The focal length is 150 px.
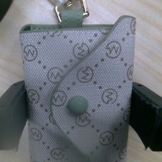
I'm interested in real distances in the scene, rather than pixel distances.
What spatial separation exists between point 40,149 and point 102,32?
0.065 metres

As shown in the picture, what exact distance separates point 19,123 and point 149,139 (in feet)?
0.208

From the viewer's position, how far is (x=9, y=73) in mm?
96

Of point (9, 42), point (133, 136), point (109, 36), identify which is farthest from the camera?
point (133, 136)

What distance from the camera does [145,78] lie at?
0.107 metres

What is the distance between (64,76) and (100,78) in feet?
0.051

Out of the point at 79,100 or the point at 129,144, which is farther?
the point at 129,144

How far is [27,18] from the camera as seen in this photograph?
3.55 inches

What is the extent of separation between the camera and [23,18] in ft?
0.294

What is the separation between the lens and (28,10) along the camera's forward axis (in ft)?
0.293

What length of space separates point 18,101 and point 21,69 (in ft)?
0.112

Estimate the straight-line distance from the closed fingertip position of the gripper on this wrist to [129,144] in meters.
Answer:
0.060

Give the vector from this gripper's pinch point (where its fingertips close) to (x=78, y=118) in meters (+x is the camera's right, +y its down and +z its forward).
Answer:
(0.004, 0.011, -0.045)

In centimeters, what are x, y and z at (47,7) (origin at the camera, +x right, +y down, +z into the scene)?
(-2.2, -4.6, 9.0)

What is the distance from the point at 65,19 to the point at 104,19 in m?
0.036

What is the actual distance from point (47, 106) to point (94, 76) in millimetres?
26

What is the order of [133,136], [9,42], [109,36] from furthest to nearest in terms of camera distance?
[133,136] > [9,42] > [109,36]

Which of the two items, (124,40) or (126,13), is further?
(126,13)

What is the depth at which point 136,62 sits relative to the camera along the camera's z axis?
0.104 metres

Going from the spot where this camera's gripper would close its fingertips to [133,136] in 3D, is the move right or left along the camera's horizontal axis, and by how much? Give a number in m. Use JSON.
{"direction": "right", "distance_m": 0.045}

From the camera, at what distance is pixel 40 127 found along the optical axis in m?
0.072

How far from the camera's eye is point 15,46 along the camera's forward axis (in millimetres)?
93

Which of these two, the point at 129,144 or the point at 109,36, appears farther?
the point at 129,144

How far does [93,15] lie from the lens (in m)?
0.094

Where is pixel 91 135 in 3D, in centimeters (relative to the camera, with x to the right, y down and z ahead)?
(0.5, 2.6, 7.0)

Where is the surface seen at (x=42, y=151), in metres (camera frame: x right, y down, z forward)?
(-0.020, 0.037, 0.074)

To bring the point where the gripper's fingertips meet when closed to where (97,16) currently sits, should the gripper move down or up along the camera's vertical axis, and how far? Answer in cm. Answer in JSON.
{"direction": "up", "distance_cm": 4.7}
